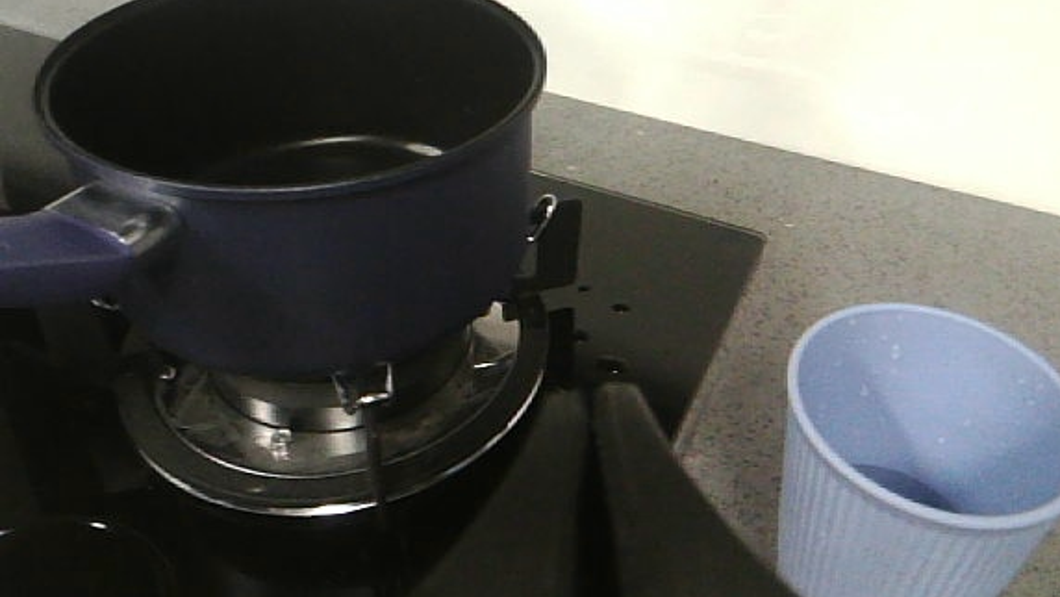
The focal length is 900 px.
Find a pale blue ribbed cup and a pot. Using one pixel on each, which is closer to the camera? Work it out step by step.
Pale blue ribbed cup: at (940, 444), depth ≈ 30.3 cm
Pot: at (293, 145), depth ≈ 40.4 cm
Depths: 30.3 < 40.4
Closer to the camera: pale blue ribbed cup
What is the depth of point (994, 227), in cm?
51.4
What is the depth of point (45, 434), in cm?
35.4
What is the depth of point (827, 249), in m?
0.490
